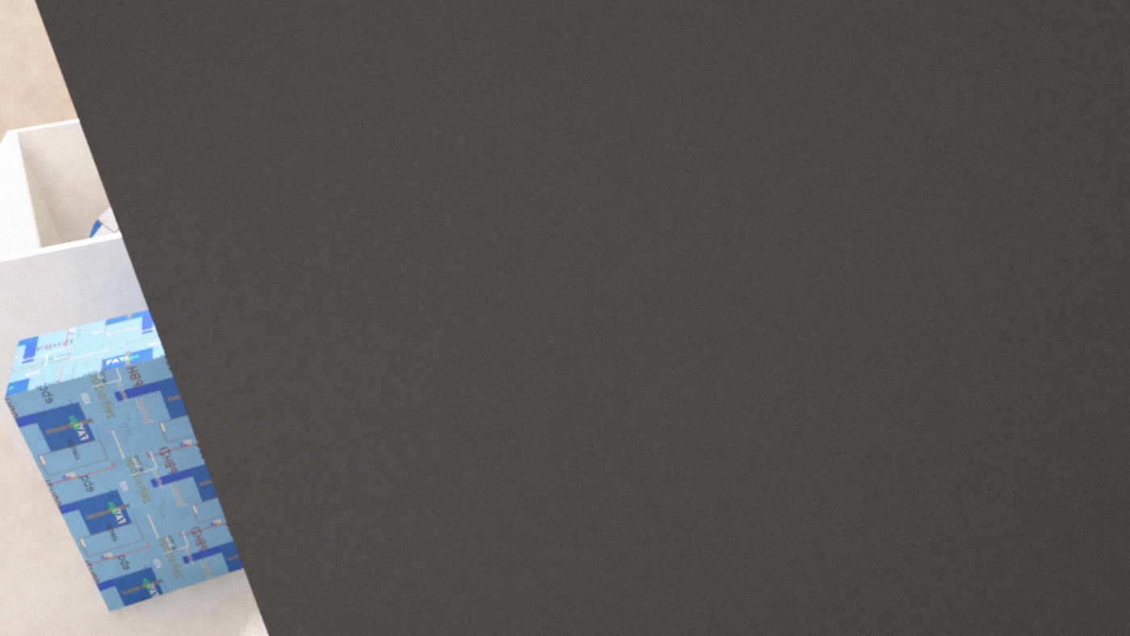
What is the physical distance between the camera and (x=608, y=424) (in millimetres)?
308

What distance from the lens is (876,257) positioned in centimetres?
24.4

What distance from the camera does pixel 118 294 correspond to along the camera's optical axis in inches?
23.45

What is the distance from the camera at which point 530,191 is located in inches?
10.66

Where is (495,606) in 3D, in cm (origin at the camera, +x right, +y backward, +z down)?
(-3.0, -38.3, 12.3)

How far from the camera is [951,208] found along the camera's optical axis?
0.230 meters

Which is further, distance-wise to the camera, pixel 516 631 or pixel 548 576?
pixel 516 631

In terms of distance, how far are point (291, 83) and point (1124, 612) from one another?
30.4 cm

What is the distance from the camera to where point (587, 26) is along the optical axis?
0.782 feet

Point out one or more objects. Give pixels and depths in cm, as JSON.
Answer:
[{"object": "box", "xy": [120, 458], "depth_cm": 48.9}]

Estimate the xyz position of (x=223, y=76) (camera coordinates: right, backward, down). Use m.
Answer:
(-0.109, -0.288, -0.077)

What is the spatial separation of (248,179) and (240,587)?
32.6cm

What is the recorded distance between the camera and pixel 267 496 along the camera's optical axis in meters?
0.399

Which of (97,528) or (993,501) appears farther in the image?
(97,528)

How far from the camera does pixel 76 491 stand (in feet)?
1.603

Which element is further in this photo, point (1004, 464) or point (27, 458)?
point (27, 458)

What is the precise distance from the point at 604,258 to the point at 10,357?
1.619 feet

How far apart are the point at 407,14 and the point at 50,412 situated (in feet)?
1.088
